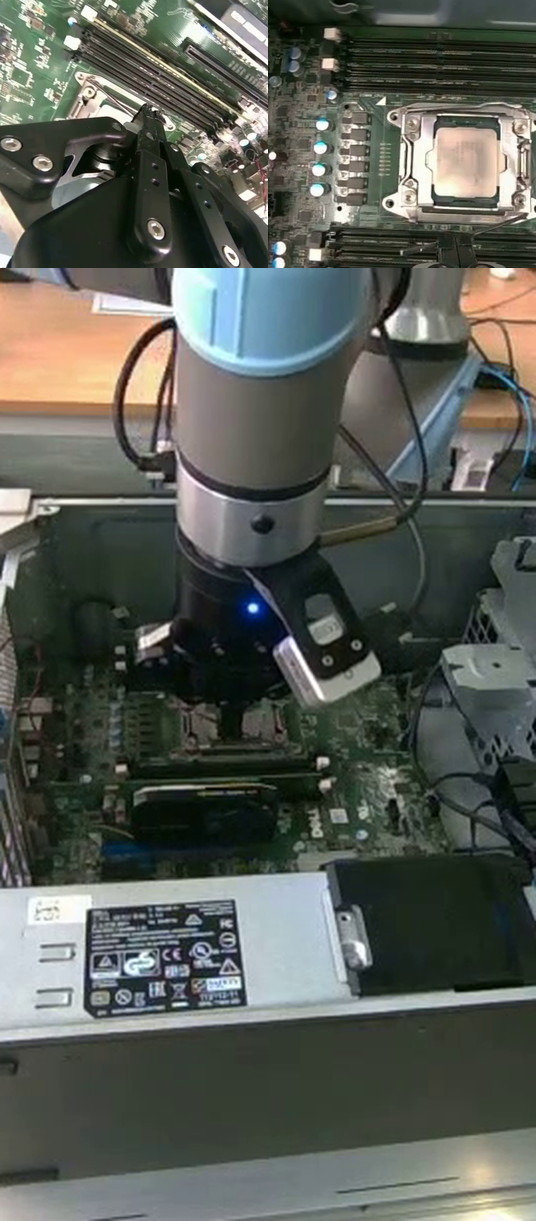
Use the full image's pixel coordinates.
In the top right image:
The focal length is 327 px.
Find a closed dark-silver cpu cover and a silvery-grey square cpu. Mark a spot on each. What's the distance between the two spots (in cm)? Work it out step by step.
Closed dark-silver cpu cover: at (525, 159), depth ≈ 20.5 cm
Silvery-grey square cpu: at (465, 164), depth ≈ 20.2 cm
Difference across the image ≈ 3.9 cm
Depth difference = 20.5 - 20.2 = 0.3 cm
Total distance = sqrt(difference across the image^2 + depth difference^2) = sqrt(3.9^2 + 0.3^2) = 3.9 cm
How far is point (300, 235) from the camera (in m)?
0.203
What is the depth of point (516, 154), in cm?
20.5
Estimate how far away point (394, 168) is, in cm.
21.0
